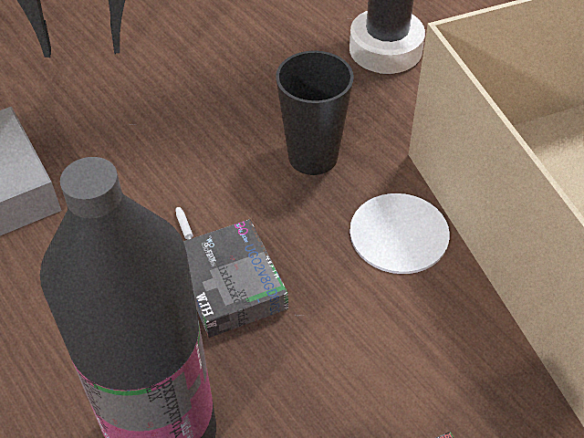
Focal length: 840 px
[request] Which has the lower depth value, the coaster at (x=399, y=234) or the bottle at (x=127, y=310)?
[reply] bottle
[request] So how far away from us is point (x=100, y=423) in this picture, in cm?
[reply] 61.2
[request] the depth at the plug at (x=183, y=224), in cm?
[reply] 81.3
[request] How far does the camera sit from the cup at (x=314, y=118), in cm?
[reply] 78.7
